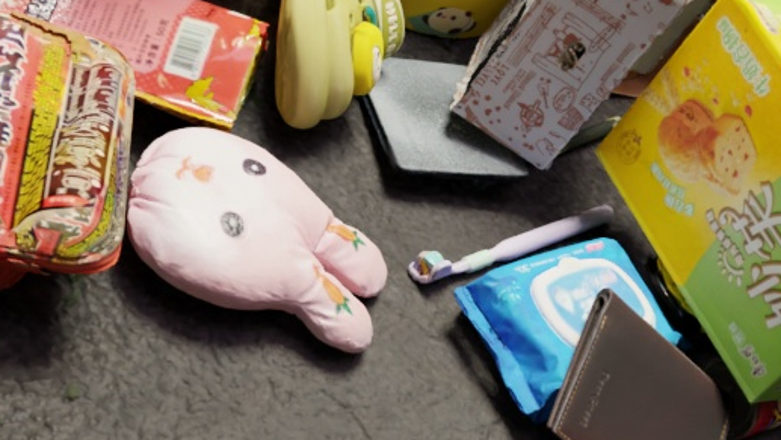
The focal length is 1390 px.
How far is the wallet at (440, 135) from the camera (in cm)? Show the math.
Edges: (362, 99), (530, 172)
Actual size: about 12.4 cm
Size in pixels = sqrt((530 - 362)^2 + (172 - 99)^2) = 183 px
Distance = focal length * actual size / size in pixels = 1390 * 12.4 / 183 = 94.2 cm
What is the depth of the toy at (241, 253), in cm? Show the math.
Edges: (130, 184), (387, 278)
Actual size: about 15.3 cm
Size in pixels = sqrt((387 - 130)^2 + (278 - 184)^2) = 274 px
Distance = focal length * actual size / size in pixels = 1390 * 15.3 / 274 = 77.6 cm
